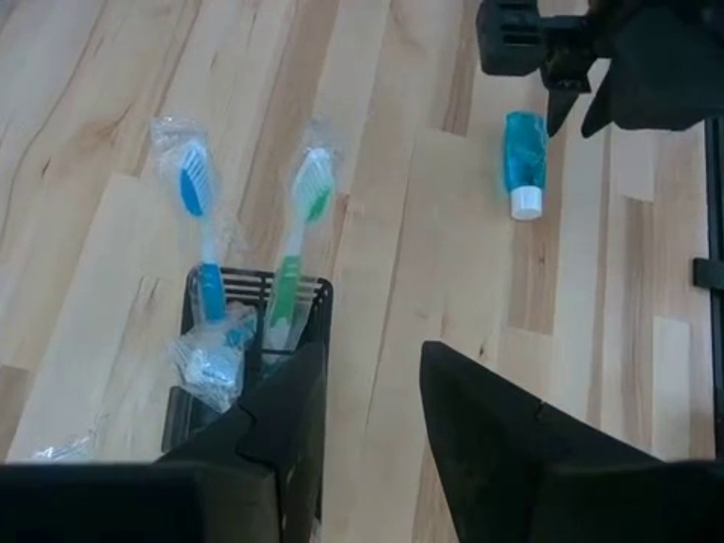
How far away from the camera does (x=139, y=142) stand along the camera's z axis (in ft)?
1.173

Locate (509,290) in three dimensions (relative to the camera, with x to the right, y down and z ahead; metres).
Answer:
(0.115, 0.015, 0.390)

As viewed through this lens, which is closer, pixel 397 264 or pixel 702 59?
pixel 702 59

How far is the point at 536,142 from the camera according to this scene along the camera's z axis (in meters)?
0.412

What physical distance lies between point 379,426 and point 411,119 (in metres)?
0.248

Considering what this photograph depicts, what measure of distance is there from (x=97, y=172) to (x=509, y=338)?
1.085 feet

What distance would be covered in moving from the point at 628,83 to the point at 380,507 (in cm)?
29.8

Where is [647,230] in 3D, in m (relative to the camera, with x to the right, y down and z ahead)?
(0.246, -0.036, 0.435)

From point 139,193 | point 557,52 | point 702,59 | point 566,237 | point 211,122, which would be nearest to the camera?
point 702,59

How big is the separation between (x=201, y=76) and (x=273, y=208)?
126mm

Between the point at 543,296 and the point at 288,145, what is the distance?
0.769 ft

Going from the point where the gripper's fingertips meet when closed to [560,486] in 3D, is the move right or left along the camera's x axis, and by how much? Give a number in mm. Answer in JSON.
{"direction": "right", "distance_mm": 19}

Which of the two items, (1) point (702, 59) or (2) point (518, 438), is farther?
(1) point (702, 59)

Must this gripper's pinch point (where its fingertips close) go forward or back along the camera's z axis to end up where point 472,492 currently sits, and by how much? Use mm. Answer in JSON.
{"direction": "back", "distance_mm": 31}

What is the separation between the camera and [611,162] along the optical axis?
0.447m

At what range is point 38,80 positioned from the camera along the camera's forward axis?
35.3 cm

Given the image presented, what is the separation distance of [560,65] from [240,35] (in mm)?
251

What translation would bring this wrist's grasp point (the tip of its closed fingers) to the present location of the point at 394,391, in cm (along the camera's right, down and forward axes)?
(1.9, 6.5, 23.9)

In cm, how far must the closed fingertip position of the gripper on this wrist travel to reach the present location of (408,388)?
25.2

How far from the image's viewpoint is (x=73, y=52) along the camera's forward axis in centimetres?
36.5

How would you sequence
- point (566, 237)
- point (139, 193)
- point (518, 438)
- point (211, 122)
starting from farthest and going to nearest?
point (566, 237), point (211, 122), point (139, 193), point (518, 438)

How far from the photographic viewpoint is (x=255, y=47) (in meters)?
0.401

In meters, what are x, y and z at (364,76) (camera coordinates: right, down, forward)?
(0.001, -0.166, 0.416)

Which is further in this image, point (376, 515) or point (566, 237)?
point (566, 237)

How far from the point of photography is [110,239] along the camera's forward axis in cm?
33.4

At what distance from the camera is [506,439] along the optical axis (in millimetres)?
67

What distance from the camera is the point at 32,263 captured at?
31.8 cm
